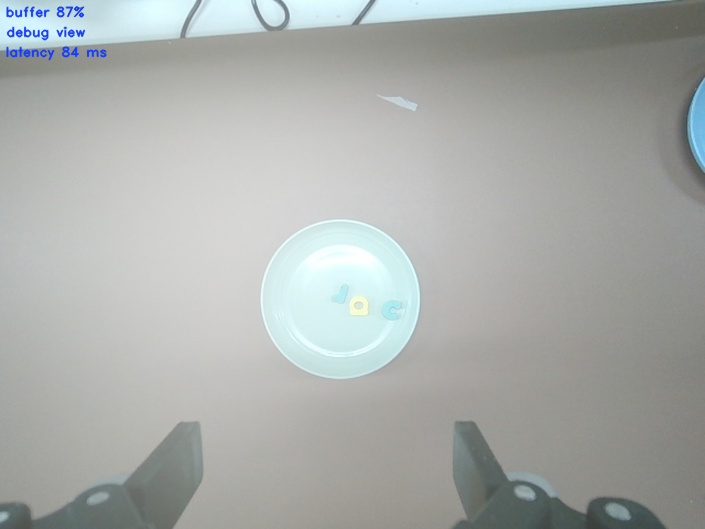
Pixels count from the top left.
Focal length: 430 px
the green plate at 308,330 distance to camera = 54.5 centimeters
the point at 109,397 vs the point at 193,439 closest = the point at 193,439
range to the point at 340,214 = 55.5 centimeters
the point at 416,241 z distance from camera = 55.2 centimeters
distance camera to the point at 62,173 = 56.8 centimeters
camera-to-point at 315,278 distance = 54.8 centimeters
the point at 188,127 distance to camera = 56.3 centimeters
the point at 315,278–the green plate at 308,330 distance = 6.7 centimeters
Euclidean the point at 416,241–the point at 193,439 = 44.0 centimeters
